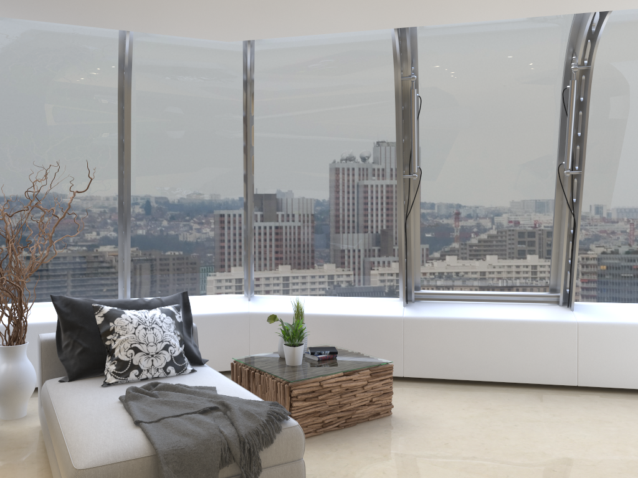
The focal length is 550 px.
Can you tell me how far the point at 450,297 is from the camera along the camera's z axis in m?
5.48

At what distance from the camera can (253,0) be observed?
11.4ft

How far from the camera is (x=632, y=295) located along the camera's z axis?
5.28 metres

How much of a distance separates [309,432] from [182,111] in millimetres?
3202

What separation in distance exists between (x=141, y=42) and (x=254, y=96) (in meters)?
1.15

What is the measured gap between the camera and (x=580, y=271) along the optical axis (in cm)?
531

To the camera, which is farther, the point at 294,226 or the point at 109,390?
the point at 294,226

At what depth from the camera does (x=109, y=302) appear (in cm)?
403

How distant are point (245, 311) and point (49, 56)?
9.54 ft

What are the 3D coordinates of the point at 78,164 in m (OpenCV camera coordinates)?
(-2.24, -0.69, 5.14)

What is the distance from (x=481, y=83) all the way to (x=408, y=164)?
0.97 metres

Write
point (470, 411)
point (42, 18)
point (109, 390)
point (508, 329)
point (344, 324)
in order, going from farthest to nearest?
point (344, 324) > point (508, 329) > point (470, 411) > point (42, 18) > point (109, 390)

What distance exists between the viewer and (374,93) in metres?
5.20

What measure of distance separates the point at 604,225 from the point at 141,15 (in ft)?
14.2

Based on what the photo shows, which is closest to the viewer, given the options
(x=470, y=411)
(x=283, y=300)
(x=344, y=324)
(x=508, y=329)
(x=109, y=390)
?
(x=109, y=390)

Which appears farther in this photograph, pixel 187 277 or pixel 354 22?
pixel 187 277

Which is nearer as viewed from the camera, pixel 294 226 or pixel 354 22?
pixel 354 22

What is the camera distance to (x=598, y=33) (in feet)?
13.9

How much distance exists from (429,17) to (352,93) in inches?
60.7

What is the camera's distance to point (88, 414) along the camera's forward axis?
3.03 metres

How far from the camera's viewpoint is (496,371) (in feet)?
16.7

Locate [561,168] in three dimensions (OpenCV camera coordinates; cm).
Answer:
(221, -64, 504)

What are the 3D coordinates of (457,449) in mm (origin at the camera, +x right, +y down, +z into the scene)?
(911, 1392, 3647)
